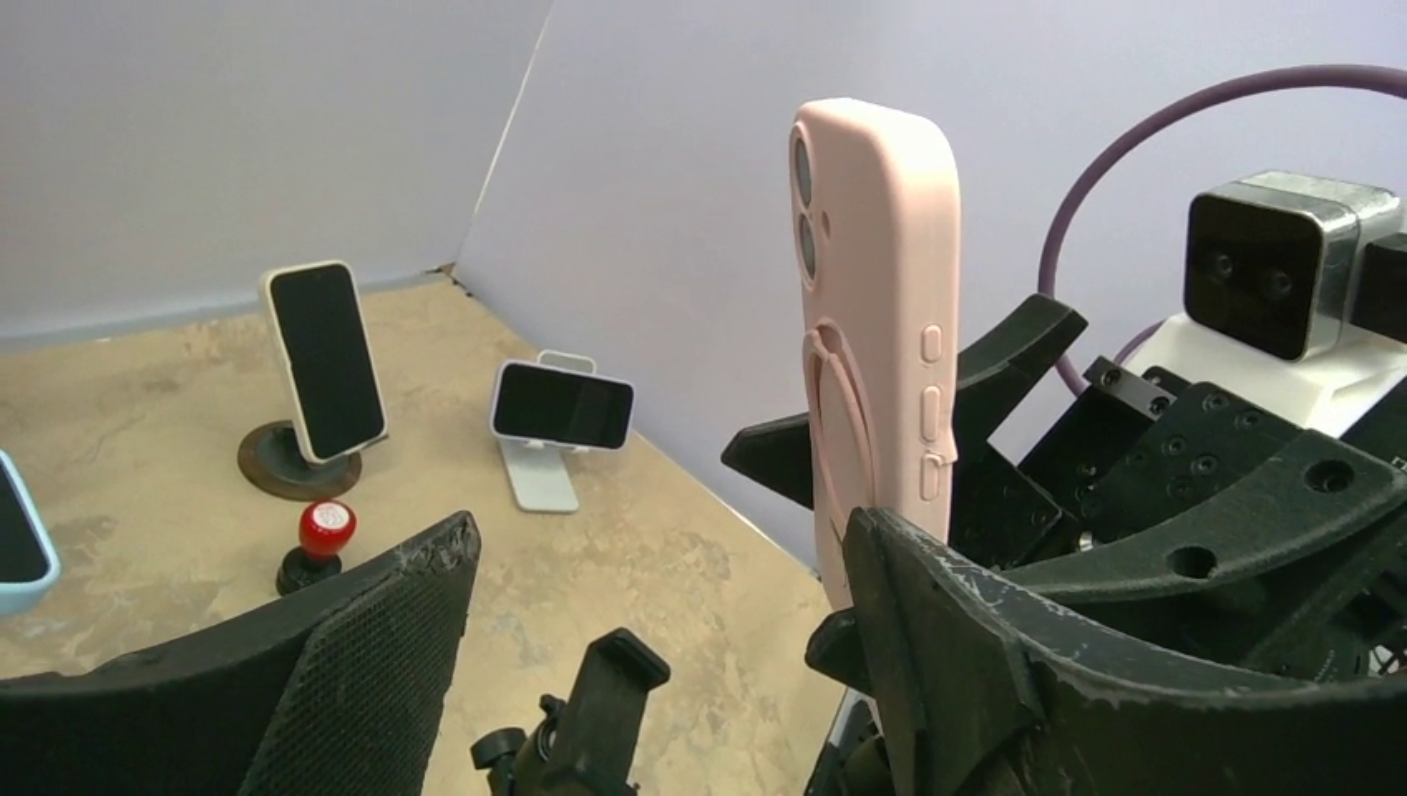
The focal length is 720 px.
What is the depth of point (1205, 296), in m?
0.209
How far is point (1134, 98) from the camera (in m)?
0.641
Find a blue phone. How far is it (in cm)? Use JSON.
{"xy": [17, 514], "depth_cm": 21.4}
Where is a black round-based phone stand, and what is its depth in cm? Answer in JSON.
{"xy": [276, 468], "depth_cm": 57.7}
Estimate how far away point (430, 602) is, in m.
0.122
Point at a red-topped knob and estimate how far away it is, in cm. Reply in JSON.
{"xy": [329, 521], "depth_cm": 48.6}
